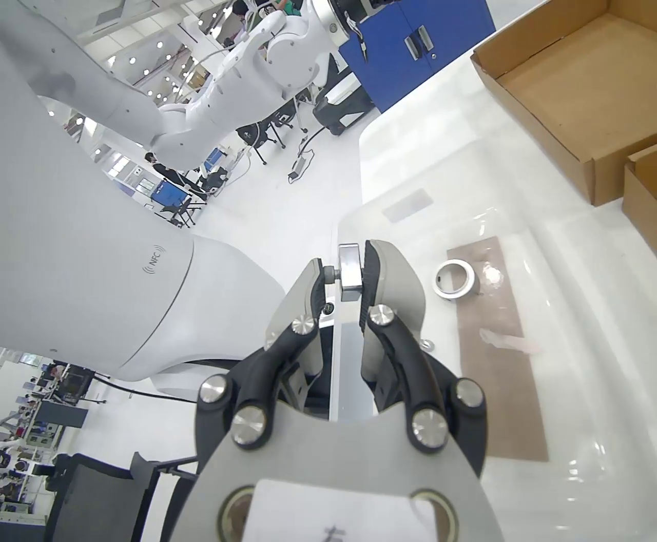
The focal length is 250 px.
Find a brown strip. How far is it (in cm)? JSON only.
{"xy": [516, 435], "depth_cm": 19.6}
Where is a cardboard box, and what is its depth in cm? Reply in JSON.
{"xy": [573, 68], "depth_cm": 31.7}
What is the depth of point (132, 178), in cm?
409.9
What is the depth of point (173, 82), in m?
4.44
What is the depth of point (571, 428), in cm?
17.7
